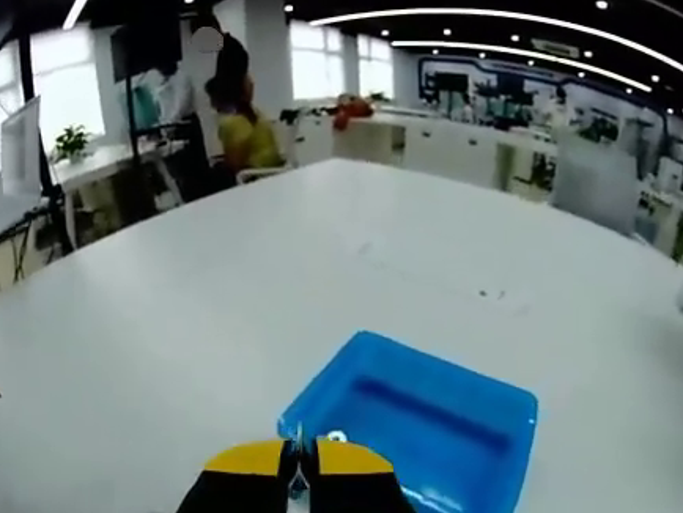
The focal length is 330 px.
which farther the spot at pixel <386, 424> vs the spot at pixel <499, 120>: the spot at pixel <499, 120>
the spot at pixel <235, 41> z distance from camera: 1.87 metres
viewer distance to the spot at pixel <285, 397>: 0.28 metres
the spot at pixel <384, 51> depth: 5.37 metres
